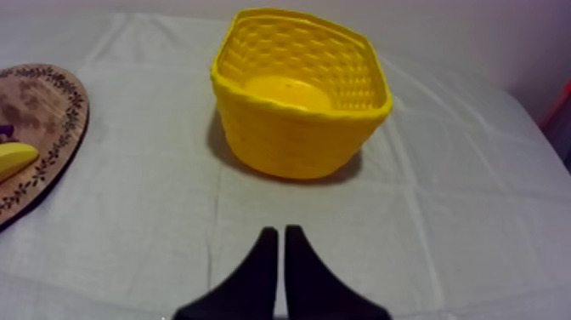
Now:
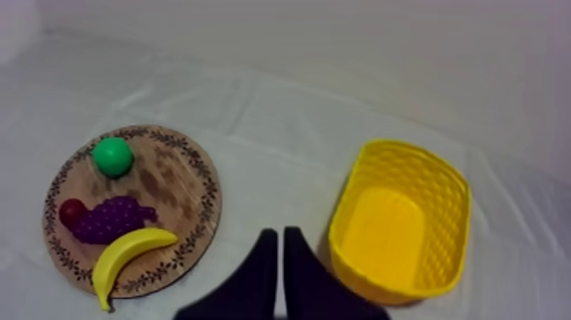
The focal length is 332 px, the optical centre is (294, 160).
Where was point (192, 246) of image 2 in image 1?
[55, 157]
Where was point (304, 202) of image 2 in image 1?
[184, 99]
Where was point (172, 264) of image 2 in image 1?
[32, 181]
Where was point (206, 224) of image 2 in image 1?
[71, 132]
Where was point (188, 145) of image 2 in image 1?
[53, 72]
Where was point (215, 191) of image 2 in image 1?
[81, 101]
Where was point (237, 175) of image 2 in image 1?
[106, 89]
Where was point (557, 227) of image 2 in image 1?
[477, 108]
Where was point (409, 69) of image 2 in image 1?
out of view
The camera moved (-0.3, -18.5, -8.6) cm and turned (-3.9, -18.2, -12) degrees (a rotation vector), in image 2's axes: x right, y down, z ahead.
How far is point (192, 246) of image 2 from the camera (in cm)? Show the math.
Match in image 1: (55, 157)
Lens distortion: too large to triangulate
Depth by eye ≈ 43.0 cm
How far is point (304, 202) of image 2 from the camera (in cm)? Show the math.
Match in image 1: (184, 99)
Lens distortion: too large to triangulate
Depth by eye ≈ 50.4 cm
